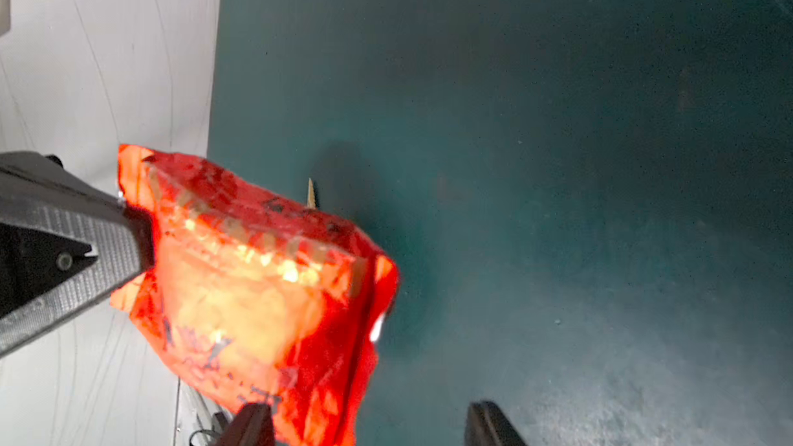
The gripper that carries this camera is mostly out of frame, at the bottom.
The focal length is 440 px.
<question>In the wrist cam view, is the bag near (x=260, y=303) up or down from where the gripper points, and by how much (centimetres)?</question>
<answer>Up: 1.4 centimetres.</answer>
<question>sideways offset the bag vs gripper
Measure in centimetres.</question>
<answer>Left: 2.4 centimetres.</answer>
